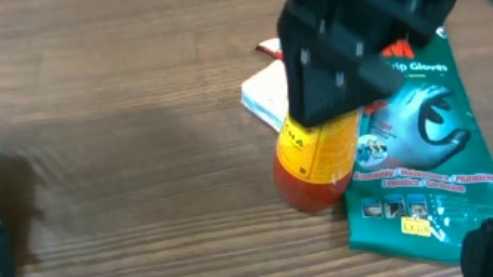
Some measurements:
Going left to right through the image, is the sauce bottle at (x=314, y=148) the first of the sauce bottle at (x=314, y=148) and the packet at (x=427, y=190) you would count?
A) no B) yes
B) yes
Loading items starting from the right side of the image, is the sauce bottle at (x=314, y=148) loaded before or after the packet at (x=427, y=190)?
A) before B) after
B) after
